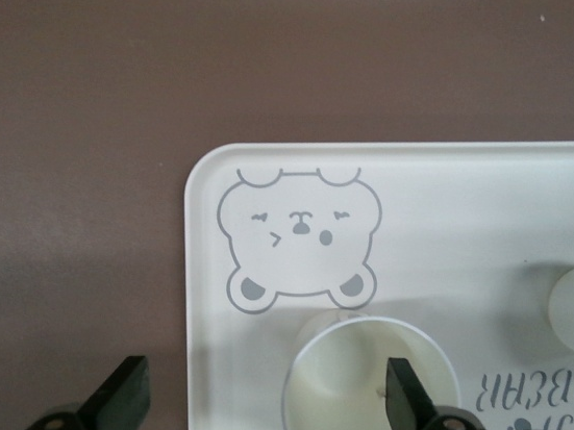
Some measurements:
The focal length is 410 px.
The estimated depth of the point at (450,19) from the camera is 27.4 centimeters.
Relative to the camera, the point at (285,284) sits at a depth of 25.2 centimeters.
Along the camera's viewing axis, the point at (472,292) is 25.8 centimeters out.
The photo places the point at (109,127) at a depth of 25.7 centimeters.
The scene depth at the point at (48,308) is 24.6 centimeters.
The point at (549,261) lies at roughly 26.2 centimeters from the camera.
